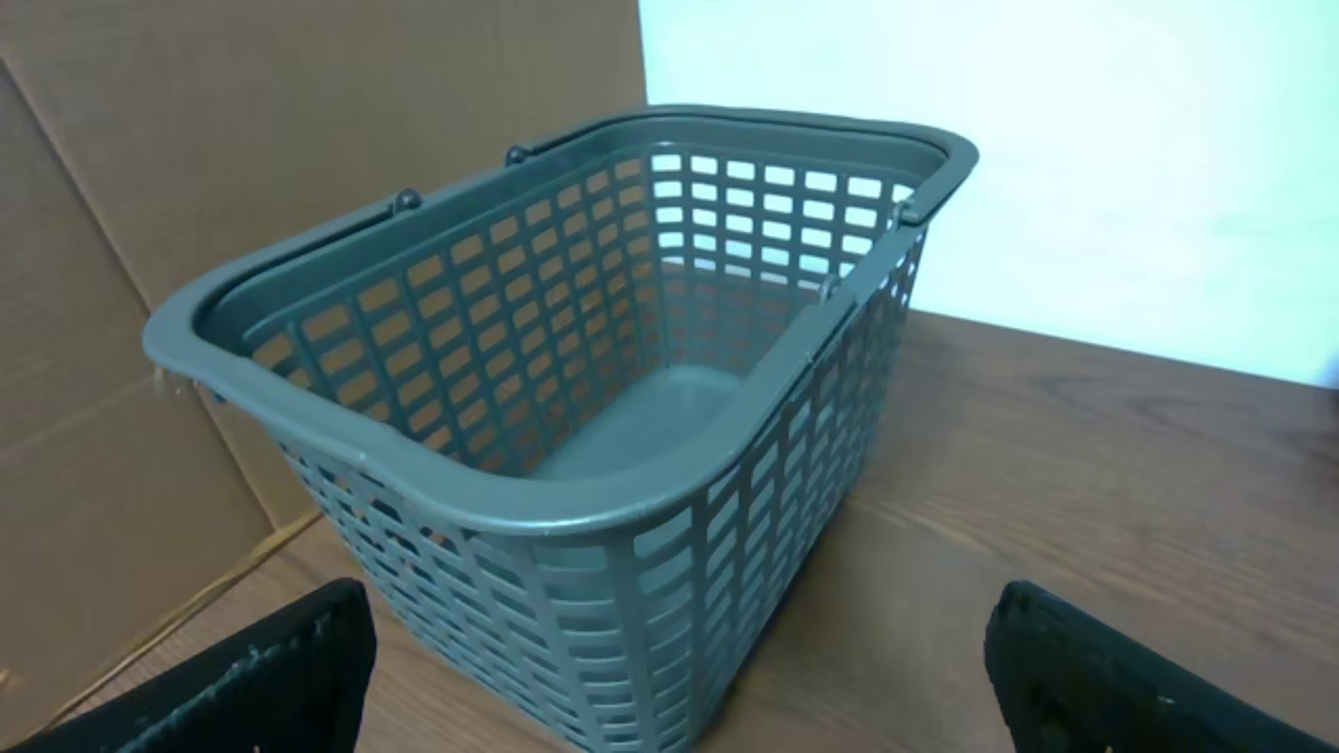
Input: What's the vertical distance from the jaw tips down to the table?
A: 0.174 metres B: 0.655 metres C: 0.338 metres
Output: C: 0.338 metres
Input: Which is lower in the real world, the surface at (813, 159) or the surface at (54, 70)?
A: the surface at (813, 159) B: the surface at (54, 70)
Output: A: the surface at (813, 159)
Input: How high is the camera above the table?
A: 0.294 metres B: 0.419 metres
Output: B: 0.419 metres
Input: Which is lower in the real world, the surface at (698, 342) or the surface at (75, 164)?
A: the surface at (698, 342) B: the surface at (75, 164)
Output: A: the surface at (698, 342)
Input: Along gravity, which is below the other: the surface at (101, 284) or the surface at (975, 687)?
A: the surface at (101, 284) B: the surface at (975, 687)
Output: B: the surface at (975, 687)
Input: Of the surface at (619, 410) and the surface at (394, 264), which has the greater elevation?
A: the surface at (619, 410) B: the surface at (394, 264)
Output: B: the surface at (394, 264)
